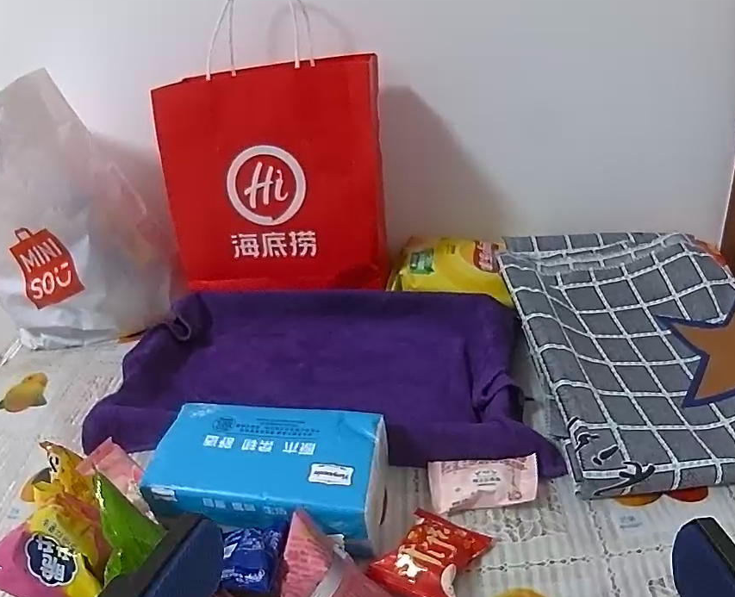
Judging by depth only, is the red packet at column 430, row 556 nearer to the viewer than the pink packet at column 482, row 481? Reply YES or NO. YES
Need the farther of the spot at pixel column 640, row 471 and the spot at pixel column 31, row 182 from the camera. the spot at pixel column 31, row 182
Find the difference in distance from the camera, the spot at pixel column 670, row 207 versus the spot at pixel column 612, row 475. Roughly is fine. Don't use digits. thirty centimetres
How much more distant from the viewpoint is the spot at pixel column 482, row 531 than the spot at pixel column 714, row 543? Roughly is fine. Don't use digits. twenty-five centimetres
